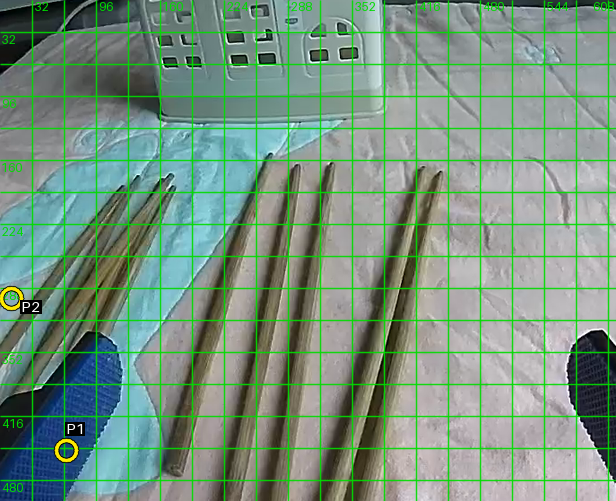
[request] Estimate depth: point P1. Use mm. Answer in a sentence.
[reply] The camera is 91 mm from point P1.
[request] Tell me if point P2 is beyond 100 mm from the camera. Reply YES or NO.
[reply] YES
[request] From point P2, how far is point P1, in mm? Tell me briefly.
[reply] Somewhere around 267 mm.
